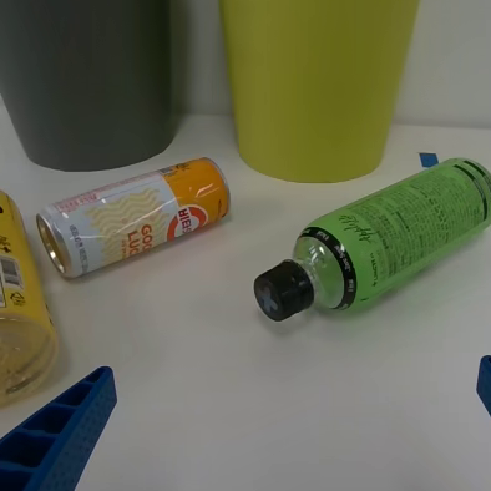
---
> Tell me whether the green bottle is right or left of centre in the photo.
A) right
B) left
A) right
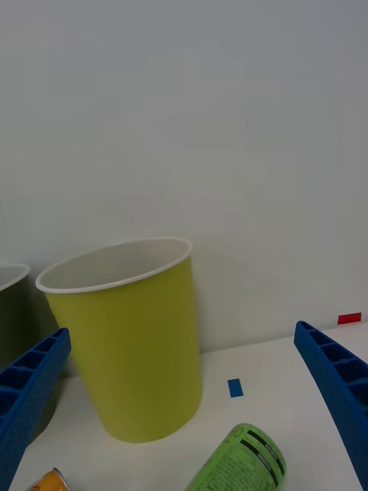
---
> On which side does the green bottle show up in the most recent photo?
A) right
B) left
A) right
